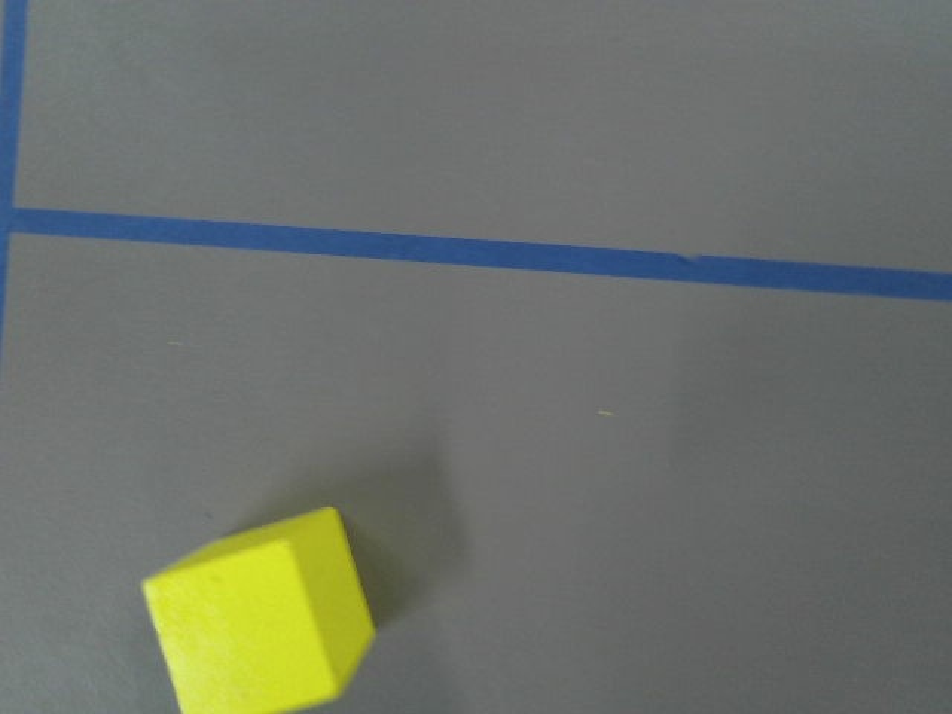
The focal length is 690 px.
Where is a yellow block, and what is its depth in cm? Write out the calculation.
Pixel: (262, 624)
Opposite edges: (164, 653), (361, 593)
Apparent span = √((361 − 164)² + (653 − 593)²) = 206 px
Real span ≈ 6.7 cm
Distance from the camera = focal length × real span / apparent span = 690 × 6.7 / 206 = 22.4 cm
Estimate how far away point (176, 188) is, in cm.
26.7
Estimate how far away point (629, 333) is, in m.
0.253
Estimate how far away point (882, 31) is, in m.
0.247
